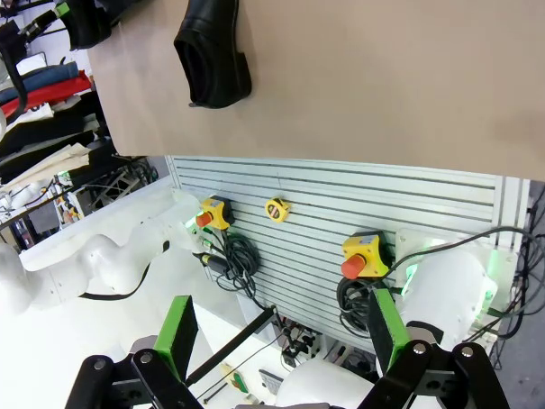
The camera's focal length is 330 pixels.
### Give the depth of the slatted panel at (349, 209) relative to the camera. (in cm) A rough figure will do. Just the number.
67

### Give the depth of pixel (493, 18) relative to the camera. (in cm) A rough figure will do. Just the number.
24

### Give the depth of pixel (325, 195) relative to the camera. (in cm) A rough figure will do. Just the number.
70

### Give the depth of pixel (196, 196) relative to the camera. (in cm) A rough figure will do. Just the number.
107

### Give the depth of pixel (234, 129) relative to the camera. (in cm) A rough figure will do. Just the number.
58

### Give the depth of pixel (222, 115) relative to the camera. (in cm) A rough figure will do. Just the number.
59

